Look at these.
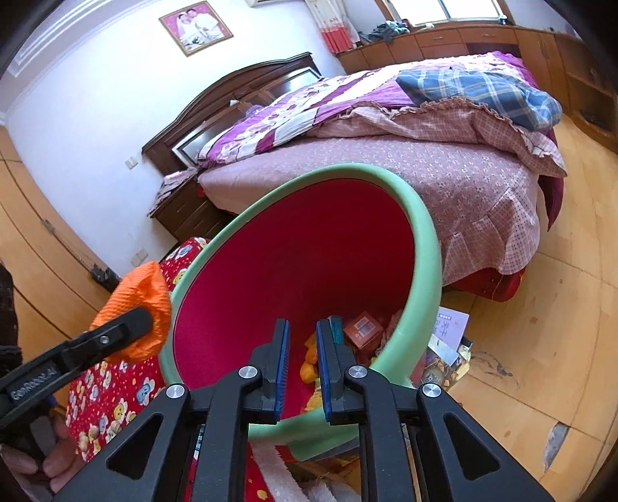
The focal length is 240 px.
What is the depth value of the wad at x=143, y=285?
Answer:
Roughly 13.9 cm
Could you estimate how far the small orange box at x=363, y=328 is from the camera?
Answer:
Roughly 32.3 cm
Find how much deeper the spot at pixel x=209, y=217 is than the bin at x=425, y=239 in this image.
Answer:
Roughly 159.3 cm
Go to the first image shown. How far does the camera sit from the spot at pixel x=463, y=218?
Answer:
Roughly 33.8 cm
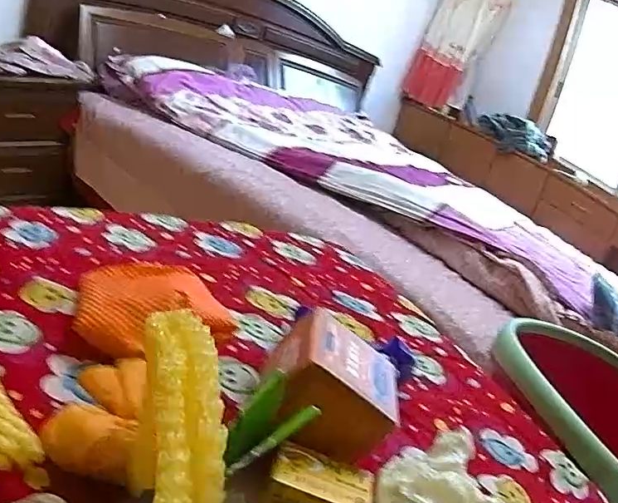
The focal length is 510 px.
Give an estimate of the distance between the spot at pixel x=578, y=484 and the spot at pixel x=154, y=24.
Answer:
Roughly 208.9 cm
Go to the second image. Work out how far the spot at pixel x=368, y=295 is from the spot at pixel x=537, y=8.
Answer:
Roughly 376.6 cm
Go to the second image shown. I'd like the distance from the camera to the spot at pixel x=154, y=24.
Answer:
Roughly 188.8 cm
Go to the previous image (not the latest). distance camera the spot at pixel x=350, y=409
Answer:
Roughly 6.7 cm
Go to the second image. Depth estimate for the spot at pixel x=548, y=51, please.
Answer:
Roughly 321.4 cm
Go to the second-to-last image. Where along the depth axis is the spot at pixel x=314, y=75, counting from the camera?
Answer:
Roughly 207.4 cm
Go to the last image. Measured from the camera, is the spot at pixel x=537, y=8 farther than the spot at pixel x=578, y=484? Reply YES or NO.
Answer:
YES
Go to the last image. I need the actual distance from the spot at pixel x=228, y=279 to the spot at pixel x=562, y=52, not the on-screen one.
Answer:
Roughly 370.5 cm
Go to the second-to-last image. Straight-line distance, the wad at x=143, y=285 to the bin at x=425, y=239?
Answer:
Roughly 18.1 cm
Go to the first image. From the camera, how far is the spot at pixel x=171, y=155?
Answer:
Roughly 163.3 cm
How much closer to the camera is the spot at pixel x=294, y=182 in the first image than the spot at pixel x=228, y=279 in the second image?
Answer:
10.6 cm
